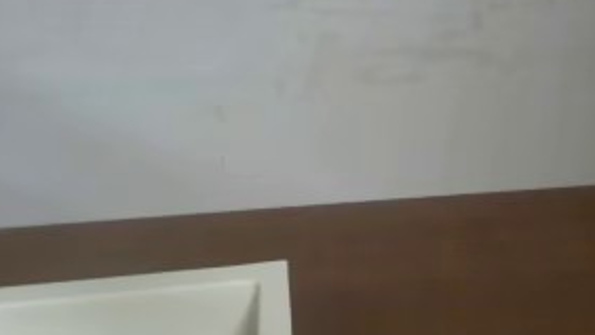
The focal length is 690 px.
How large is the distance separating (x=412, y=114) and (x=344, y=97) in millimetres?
62

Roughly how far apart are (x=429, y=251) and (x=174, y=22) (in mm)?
283

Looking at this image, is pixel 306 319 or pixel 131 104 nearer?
pixel 306 319

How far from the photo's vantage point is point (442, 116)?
0.611m

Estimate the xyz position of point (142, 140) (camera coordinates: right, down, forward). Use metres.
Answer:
(-0.138, -0.024, 0.623)

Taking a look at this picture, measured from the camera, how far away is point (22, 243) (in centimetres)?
61.5

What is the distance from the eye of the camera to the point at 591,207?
1.930 ft

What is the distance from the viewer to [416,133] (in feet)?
2.024

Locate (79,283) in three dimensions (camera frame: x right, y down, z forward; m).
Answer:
(-0.138, 0.074, 0.434)

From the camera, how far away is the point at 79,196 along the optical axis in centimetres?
64.4

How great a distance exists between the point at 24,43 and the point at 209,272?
0.292 m

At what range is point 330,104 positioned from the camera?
0.608 meters

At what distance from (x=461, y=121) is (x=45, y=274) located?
0.377 metres

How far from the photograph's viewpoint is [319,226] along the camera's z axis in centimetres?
59.9

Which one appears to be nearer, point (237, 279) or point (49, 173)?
point (237, 279)

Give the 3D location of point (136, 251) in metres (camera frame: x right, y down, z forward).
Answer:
(-0.135, 0.072, 0.579)

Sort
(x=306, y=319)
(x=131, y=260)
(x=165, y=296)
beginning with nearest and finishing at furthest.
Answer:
(x=165, y=296) < (x=306, y=319) < (x=131, y=260)

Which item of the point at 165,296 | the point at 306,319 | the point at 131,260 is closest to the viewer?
the point at 165,296

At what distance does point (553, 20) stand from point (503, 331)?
285mm

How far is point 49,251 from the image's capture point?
59.2 centimetres

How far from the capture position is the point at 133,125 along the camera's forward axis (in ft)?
2.027

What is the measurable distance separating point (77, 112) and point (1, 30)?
89 mm

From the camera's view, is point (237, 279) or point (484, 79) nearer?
point (237, 279)
